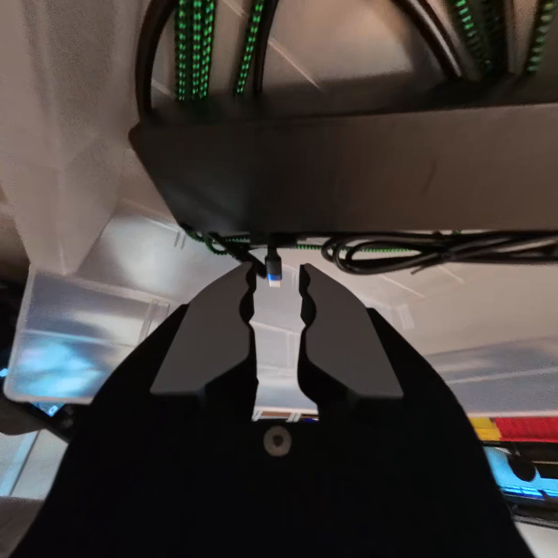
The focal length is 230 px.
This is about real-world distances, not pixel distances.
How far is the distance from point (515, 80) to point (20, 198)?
0.524 feet

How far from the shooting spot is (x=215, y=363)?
0.071m

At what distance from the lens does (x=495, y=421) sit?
1243 millimetres

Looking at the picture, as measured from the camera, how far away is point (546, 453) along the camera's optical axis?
1721 mm

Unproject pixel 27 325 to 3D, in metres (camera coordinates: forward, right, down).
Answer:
(0.100, -0.107, 0.020)

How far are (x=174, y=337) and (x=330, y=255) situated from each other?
10.1 centimetres

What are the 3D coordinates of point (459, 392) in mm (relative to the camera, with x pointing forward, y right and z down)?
(200, 154, 97)

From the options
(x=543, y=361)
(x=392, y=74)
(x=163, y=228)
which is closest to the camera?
(x=392, y=74)

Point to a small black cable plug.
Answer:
(273,262)

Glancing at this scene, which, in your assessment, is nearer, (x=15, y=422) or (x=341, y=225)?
(x=341, y=225)

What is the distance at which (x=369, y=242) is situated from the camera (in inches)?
5.00

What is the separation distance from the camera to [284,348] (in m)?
0.293

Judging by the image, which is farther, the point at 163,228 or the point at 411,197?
the point at 163,228

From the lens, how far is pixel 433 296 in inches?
9.04

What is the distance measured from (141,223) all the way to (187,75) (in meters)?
0.096

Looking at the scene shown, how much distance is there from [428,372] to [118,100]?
140 mm

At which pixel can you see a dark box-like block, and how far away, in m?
[332, 172], 0.082 m

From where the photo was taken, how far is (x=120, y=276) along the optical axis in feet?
0.657

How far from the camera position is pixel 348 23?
7.6cm
